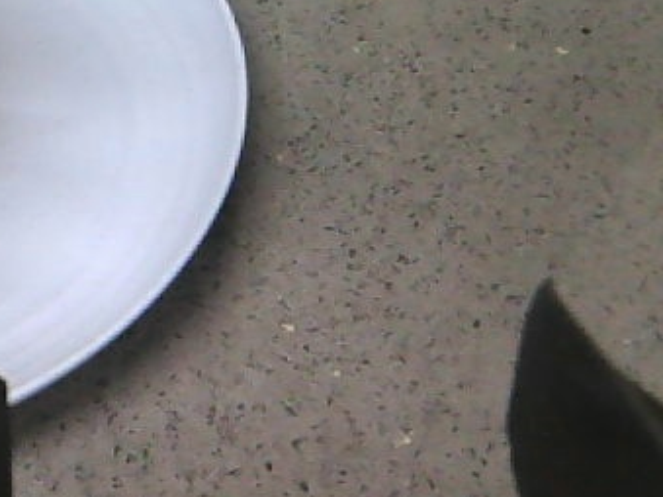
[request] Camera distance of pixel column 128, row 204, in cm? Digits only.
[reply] 28.5
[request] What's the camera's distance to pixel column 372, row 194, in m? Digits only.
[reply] 0.306
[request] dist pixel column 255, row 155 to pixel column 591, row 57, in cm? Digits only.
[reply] 12.8
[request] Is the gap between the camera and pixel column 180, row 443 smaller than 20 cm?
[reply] nope
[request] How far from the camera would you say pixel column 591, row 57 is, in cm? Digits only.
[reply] 34.7
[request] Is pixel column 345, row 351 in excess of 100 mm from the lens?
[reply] yep
